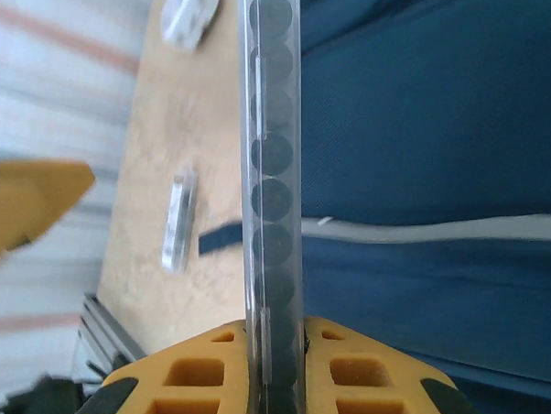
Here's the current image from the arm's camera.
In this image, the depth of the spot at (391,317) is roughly 16 cm.
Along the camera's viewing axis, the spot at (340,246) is 18 cm out.
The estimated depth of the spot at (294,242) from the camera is 7 cm.
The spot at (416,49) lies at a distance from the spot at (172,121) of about 43 cm.
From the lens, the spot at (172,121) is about 53 cm away.
